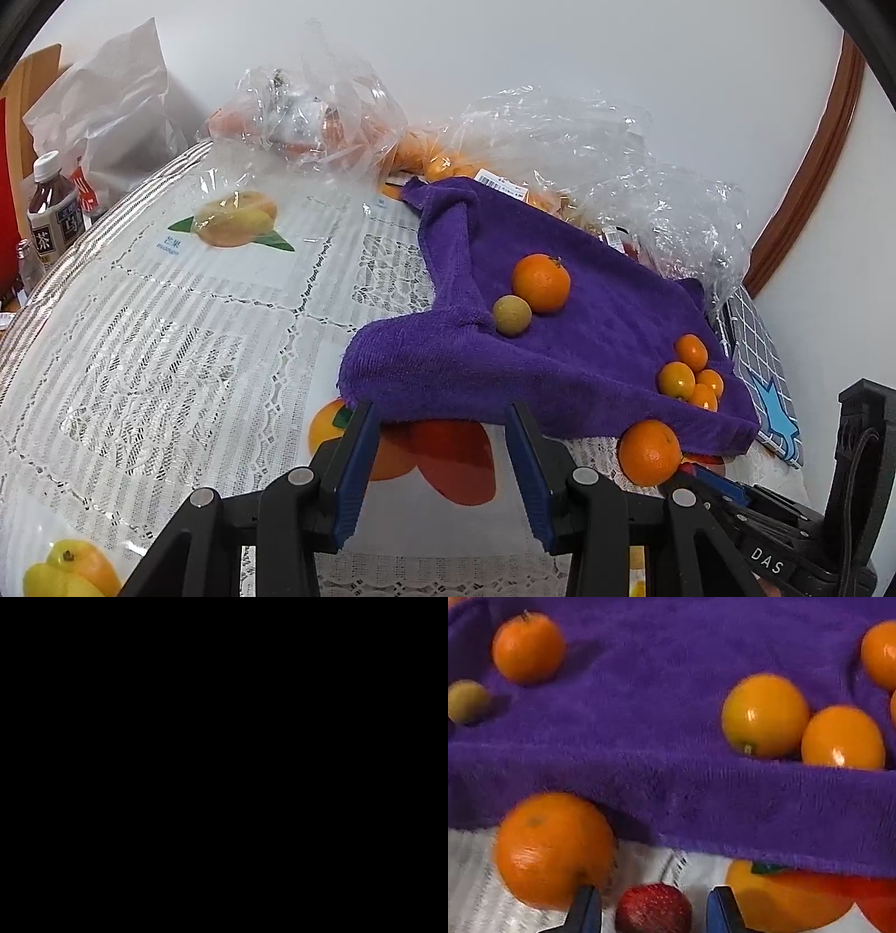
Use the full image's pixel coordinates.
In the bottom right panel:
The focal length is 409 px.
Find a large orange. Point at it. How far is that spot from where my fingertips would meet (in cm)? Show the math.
Where the fingertips would meet: at (654, 905), depth ≈ 12.9 cm
Large orange: at (554, 850), depth ≈ 12.1 cm
Forward = object depth − fingertip depth = 12.1 − 12.9 = -0.8 cm
Right of the fingertips ≈ -3.0 cm
Down from the fingertips ≈ -1.9 cm
Straight-line distance = √(forward² + right² + down²) = √((-0.8)² + (-3.0)² + (-1.9)²) = 3.6 cm
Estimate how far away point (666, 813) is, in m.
0.13
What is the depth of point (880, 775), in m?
0.11
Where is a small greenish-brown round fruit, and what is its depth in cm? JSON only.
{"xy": [466, 700], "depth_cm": 20.4}
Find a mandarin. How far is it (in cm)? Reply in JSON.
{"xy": [530, 647], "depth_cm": 20.7}
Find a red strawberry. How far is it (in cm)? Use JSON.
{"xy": [652, 917], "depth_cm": 11.4}
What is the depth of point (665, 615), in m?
0.26
